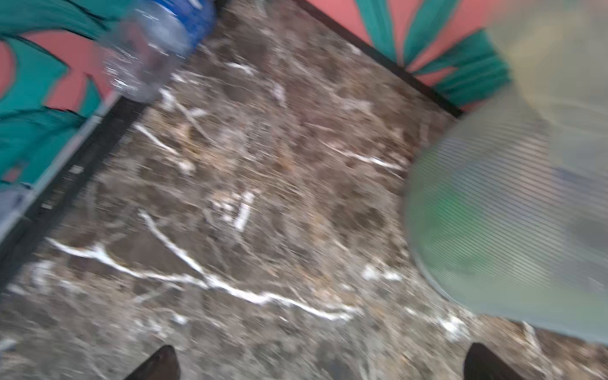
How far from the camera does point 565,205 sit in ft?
0.52

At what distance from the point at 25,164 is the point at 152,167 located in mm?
107

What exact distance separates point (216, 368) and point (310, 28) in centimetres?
37.3

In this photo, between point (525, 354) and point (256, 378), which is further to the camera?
point (525, 354)

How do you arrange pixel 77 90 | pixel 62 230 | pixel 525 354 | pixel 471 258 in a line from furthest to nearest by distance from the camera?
pixel 525 354 > pixel 77 90 > pixel 62 230 > pixel 471 258

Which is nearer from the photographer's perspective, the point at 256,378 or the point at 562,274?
the point at 562,274

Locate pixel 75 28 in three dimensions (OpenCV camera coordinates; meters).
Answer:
(-0.192, -0.128, 0.258)

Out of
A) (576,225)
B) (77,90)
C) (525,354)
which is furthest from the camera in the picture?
(525,354)

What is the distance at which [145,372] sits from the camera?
8.1 cm

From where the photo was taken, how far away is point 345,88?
0.37 m

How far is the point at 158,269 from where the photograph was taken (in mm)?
276

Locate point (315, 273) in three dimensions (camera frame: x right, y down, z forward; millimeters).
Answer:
(13, 82, 306)

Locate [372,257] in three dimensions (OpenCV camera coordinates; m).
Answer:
(0.078, 0.071, 0.325)

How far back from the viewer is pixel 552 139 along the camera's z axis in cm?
15.4

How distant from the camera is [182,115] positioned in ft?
1.03

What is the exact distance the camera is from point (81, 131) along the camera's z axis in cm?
30.7

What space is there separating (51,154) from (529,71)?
1.320ft

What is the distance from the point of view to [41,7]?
223 mm

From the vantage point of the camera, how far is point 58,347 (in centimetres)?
24.8

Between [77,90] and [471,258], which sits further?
[77,90]

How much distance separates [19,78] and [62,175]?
8.4cm

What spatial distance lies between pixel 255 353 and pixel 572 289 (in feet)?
0.83

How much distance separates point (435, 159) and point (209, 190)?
0.766ft
